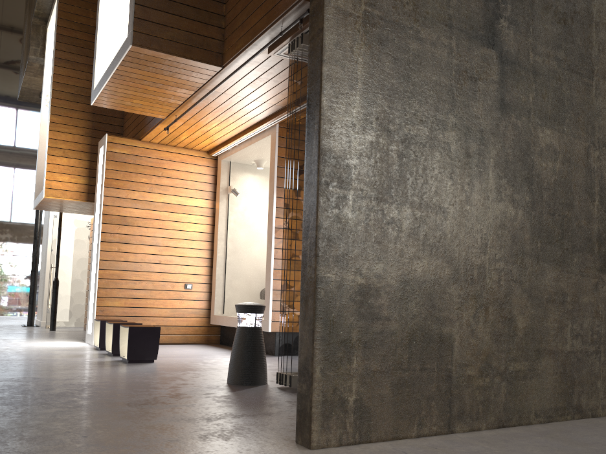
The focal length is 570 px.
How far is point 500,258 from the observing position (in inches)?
139

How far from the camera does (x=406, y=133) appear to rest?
3228 mm

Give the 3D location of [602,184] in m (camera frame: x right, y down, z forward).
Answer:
(2.12, -0.30, 4.12)

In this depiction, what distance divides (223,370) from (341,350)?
314 centimetres

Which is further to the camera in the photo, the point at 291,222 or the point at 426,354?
the point at 291,222

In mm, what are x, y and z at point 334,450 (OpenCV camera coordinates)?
(152, 1084, 2742)

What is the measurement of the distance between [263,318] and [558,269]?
15.9 ft

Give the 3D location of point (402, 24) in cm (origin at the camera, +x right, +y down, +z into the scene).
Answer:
(56, -114, 329)

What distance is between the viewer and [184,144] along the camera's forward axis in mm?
8834

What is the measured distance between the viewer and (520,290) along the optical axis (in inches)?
141

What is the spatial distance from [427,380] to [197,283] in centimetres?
626

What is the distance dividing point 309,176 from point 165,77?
3.78 metres

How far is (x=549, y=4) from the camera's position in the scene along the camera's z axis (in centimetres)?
399

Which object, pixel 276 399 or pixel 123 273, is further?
pixel 123 273

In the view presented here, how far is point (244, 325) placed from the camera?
4.87 m

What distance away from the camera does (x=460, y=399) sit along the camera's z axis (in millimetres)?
3248

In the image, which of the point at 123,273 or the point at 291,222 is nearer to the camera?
the point at 291,222

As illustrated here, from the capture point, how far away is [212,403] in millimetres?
3878

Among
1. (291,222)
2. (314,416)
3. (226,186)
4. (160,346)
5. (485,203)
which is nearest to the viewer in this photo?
(314,416)

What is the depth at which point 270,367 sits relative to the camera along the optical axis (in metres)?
6.09

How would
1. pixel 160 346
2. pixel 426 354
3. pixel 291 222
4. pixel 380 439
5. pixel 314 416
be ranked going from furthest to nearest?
1. pixel 160 346
2. pixel 291 222
3. pixel 426 354
4. pixel 380 439
5. pixel 314 416

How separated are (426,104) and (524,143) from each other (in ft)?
2.73

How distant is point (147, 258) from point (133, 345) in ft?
8.86
